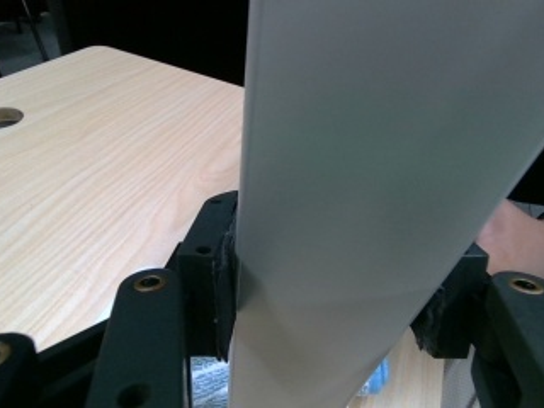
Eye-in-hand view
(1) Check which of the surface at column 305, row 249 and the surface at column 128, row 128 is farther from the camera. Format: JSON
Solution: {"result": "surface at column 128, row 128"}
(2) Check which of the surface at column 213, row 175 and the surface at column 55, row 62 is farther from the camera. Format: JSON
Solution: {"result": "surface at column 55, row 62"}
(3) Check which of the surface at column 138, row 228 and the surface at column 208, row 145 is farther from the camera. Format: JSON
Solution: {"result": "surface at column 208, row 145"}
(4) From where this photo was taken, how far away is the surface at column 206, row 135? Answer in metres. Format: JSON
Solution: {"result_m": 0.451}
